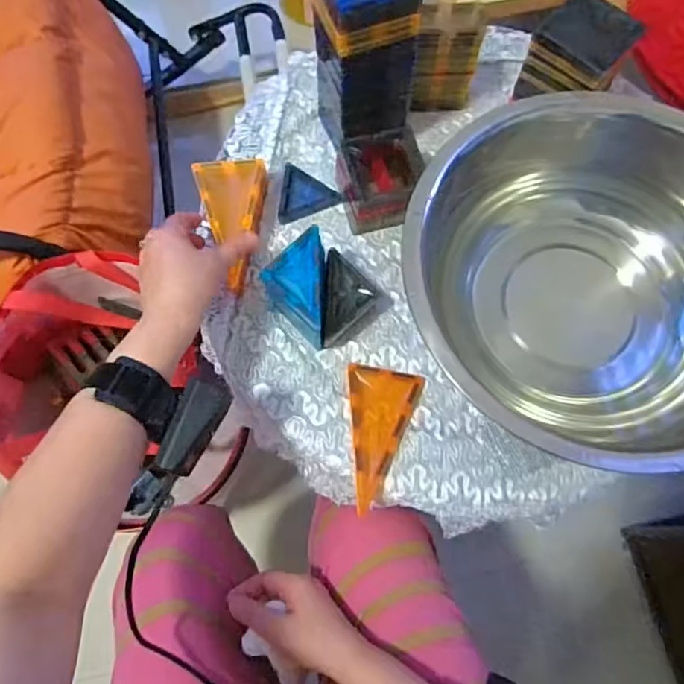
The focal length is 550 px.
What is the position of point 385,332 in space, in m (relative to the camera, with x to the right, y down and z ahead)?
(0.044, -0.009, 0.565)

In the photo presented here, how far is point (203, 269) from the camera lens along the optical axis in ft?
1.502

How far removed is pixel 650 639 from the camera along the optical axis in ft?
3.359

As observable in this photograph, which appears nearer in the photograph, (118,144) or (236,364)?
(236,364)

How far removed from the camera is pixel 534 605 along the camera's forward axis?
43.34 inches

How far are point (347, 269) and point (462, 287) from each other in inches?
4.48

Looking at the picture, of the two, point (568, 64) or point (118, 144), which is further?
point (118, 144)

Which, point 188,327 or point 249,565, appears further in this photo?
point 249,565

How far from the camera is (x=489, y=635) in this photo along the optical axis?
1.122m

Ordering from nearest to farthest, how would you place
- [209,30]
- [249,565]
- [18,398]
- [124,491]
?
[124,491] < [249,565] < [18,398] < [209,30]

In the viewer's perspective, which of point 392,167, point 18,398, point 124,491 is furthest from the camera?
point 18,398

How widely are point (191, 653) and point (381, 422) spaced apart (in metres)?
0.291

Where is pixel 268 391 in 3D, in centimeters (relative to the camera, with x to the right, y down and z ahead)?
(-7.1, 4.8, 53.5)

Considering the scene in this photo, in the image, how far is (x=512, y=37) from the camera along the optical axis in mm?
688

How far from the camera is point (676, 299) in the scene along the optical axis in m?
0.527

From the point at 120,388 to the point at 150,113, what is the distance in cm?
92.3

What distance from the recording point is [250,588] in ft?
1.789

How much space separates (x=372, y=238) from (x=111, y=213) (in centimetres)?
46.2

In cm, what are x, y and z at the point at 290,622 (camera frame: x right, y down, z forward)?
(-4.6, 25.5, 50.4)

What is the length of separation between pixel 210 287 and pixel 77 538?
20.9cm

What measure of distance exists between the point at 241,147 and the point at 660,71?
0.555m

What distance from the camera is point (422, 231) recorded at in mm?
484

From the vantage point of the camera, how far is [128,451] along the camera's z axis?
39.6cm
